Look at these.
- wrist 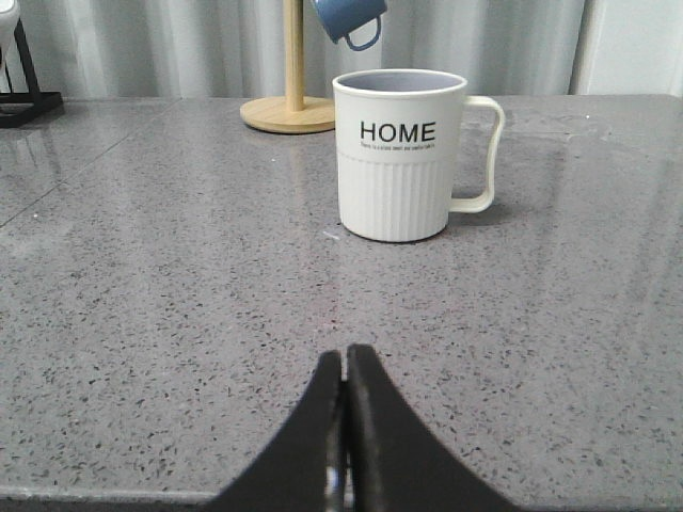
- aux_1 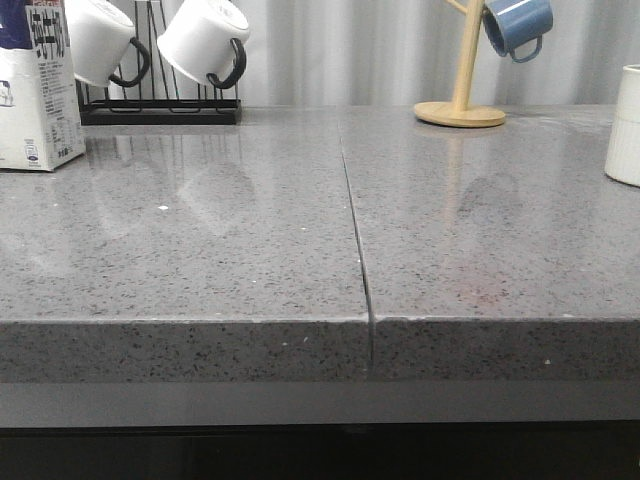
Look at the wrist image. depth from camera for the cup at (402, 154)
Roughly 31.4 centimetres.

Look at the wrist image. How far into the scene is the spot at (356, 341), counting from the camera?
Roughly 25.4 centimetres.

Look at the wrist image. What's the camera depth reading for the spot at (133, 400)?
Roughly 22.1 centimetres.

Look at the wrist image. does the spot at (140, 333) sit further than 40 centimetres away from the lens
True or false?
False.

